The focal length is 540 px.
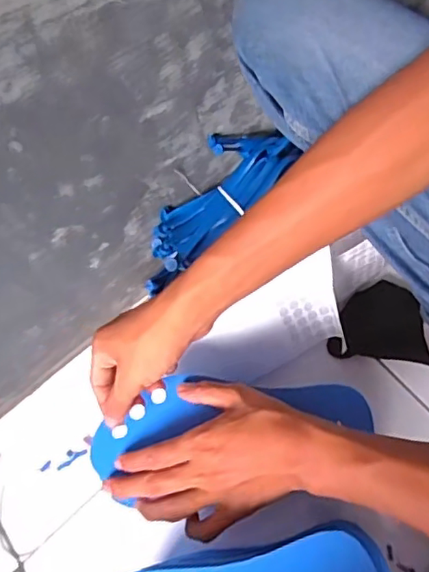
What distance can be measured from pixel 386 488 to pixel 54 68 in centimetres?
36.8

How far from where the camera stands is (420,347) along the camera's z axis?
584 mm

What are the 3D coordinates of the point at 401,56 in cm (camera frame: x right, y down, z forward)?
(13.2, -16.1, 34.7)

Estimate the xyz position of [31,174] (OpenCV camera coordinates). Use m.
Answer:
(-0.144, -0.092, 0.440)

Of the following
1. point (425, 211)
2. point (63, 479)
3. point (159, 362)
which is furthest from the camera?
point (63, 479)

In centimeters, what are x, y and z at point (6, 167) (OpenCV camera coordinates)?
(-15.6, -9.2, 41.9)

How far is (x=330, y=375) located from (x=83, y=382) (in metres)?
0.28

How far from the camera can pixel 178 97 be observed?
0.47 meters

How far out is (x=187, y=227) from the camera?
0.57 metres

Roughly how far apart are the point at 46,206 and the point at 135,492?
0.812 feet

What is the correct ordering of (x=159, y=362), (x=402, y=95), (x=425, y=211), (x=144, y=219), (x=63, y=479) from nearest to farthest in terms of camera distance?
(x=402, y=95), (x=425, y=211), (x=159, y=362), (x=144, y=219), (x=63, y=479)

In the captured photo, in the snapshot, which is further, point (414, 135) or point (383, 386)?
point (383, 386)

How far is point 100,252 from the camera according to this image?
0.57 metres

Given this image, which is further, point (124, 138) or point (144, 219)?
point (144, 219)

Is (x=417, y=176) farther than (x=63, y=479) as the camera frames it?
No

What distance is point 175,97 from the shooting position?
0.47 m

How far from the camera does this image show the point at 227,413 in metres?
0.48

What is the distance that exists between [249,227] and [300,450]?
0.18 meters

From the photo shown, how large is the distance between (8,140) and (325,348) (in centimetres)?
40.0

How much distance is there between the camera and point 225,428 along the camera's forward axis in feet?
1.56

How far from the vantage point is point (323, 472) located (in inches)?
17.25

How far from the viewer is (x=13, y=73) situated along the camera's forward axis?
0.36 m

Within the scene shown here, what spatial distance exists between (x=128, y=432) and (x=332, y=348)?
0.23 meters
